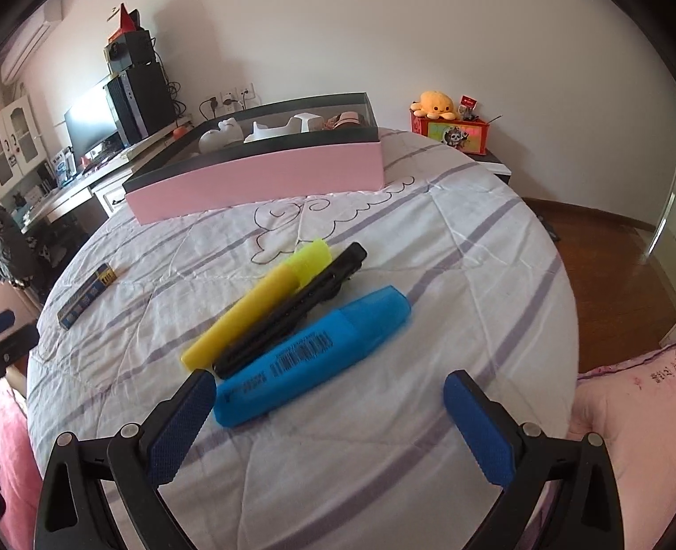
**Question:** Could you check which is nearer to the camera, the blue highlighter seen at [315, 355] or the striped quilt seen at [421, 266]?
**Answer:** Looks like the blue highlighter.

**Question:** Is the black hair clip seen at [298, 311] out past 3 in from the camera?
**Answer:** yes

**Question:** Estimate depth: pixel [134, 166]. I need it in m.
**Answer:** It's 0.785 m away.

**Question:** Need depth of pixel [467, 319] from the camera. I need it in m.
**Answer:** Close to 0.127 m.

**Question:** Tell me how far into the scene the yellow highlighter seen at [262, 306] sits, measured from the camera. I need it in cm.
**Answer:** I'd say 13.3 cm.

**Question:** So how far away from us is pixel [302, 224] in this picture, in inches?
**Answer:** Close to 8.0 in.

